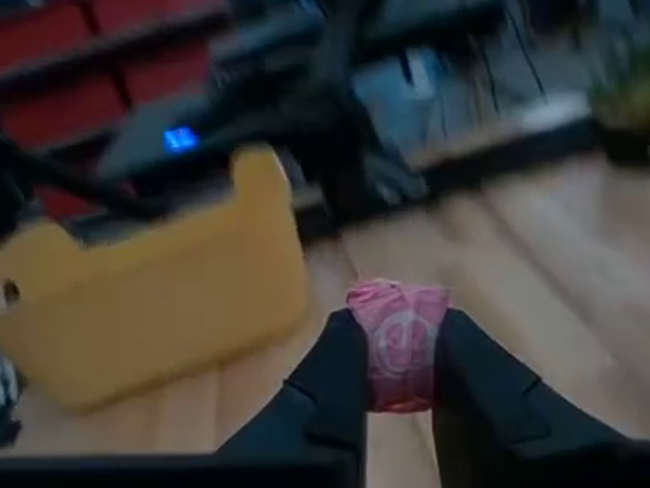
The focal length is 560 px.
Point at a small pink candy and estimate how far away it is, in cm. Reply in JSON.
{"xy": [400, 310], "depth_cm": 10.3}
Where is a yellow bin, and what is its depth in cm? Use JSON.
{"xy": [133, 310], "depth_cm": 42.6}
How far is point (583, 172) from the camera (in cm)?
59.7
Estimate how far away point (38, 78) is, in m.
2.234
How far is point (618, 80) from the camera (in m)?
0.555
